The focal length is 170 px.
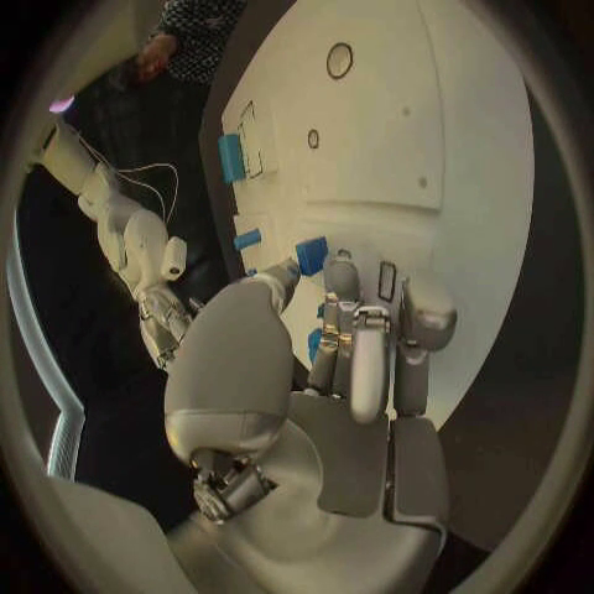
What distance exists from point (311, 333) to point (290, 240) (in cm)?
10.1

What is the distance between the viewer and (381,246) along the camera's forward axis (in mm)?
104

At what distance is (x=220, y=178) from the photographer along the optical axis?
342 mm

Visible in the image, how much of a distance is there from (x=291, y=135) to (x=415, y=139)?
0.10m

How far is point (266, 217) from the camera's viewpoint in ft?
0.70

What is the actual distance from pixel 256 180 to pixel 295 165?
0.09 meters

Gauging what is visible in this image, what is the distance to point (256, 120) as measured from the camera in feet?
0.44

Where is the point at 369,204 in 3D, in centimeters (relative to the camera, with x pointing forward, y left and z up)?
(10.2, -4.7, 5.0)

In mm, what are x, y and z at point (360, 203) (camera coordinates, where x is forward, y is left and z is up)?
(107, -42, 53)

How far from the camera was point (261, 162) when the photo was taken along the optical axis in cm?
15.0

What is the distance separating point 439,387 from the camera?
99 millimetres

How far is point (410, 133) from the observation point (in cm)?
6.1

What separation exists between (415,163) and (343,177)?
0.05 metres

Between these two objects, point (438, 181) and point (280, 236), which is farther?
point (280, 236)

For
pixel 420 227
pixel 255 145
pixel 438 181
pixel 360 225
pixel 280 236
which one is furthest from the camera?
pixel 280 236

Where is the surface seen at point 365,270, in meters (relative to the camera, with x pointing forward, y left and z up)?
(0.120, -0.049, 0.016)

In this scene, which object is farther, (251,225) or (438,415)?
(251,225)

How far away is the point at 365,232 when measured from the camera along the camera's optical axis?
0.363 ft

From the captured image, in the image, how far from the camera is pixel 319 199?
0.13 meters

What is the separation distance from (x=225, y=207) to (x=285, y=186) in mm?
286

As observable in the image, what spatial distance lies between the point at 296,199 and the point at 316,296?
90mm

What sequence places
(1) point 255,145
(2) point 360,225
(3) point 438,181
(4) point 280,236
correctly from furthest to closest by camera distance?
(4) point 280,236, (1) point 255,145, (2) point 360,225, (3) point 438,181

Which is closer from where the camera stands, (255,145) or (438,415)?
(438,415)
